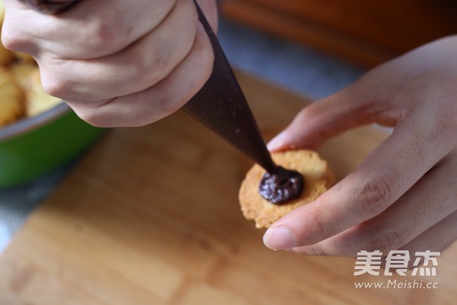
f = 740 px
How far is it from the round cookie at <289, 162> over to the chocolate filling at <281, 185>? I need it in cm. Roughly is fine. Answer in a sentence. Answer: The Euclidean distance from the round cookie at <289, 162> to the chocolate filling at <281, 185> measures 2 cm.
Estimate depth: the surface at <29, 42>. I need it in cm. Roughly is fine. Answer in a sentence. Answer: The surface at <29, 42> sits 22 cm from the camera.
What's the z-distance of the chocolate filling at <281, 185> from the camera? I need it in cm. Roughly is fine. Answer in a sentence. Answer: Along the camera's viewing axis, the chocolate filling at <281, 185> is 30 cm out.
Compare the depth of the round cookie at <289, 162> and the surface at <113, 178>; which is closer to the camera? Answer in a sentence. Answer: Between the round cookie at <289, 162> and the surface at <113, 178>, the one more in the foreground is the round cookie at <289, 162>.
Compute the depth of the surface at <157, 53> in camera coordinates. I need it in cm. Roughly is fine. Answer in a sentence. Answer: The distance between the camera and the surface at <157, 53> comes out to 22 cm.
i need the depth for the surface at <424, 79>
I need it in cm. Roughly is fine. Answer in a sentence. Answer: Seen from the camera, the surface at <424, 79> lies at a depth of 30 cm.
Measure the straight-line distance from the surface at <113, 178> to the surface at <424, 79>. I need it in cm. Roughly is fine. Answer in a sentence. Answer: The distance separating the surface at <113, 178> and the surface at <424, 79> is roughly 16 cm.
